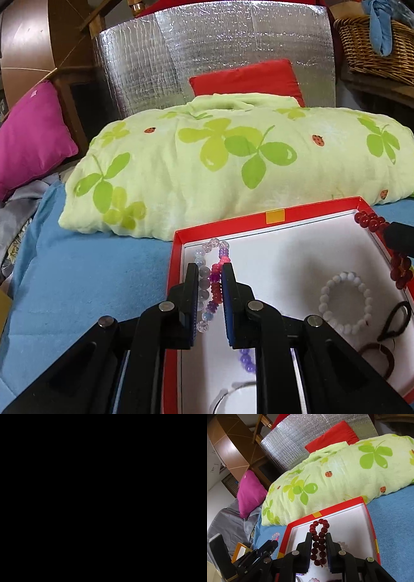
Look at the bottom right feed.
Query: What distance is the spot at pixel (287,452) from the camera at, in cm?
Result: ~81.6 centimeters
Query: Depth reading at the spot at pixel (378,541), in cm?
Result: ~13.1 centimeters
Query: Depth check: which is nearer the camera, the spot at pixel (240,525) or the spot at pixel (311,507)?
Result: the spot at pixel (311,507)
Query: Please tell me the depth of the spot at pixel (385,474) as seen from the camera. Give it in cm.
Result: ~15.8 centimeters
